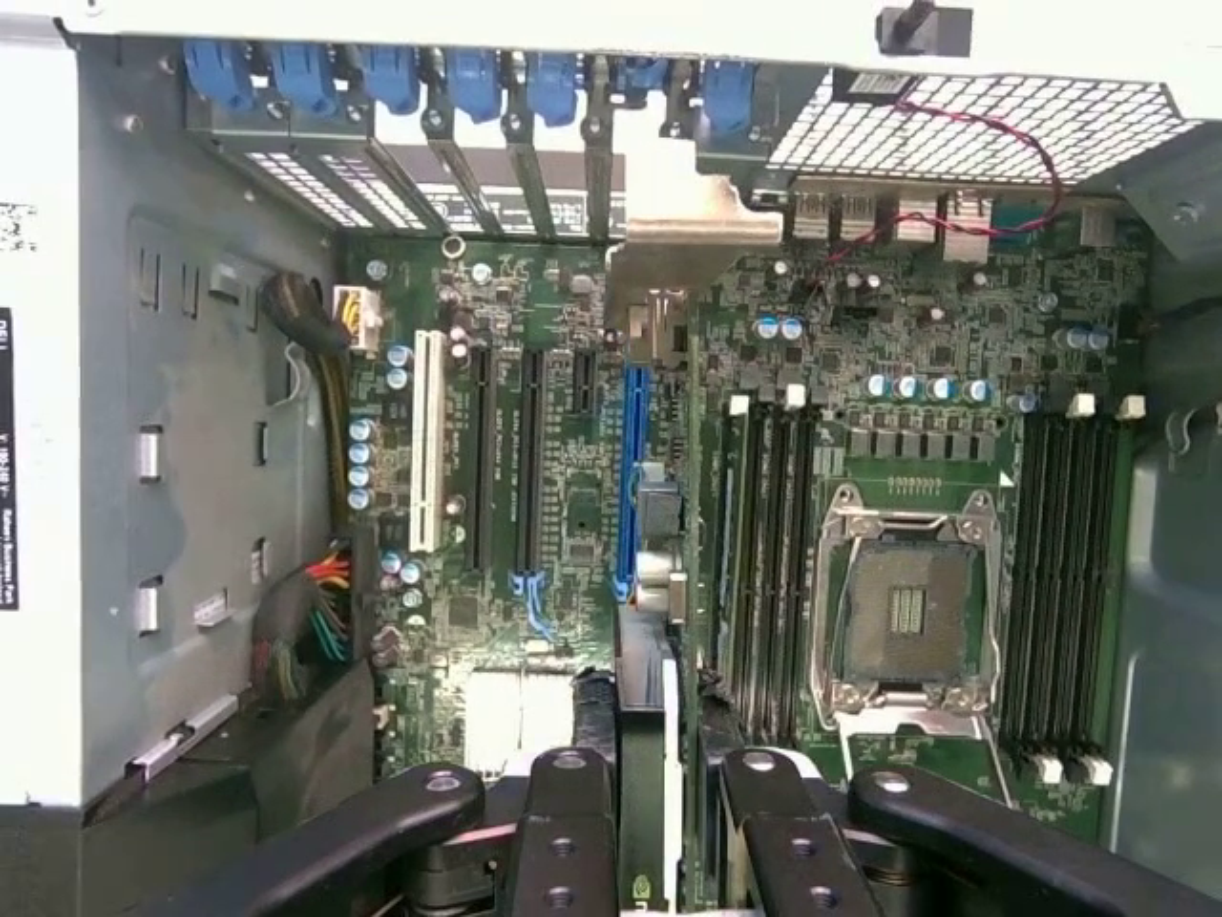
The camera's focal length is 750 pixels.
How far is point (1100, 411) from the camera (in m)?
0.291
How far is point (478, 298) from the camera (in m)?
0.300
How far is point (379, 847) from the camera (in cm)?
8.5
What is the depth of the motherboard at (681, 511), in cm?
30.5
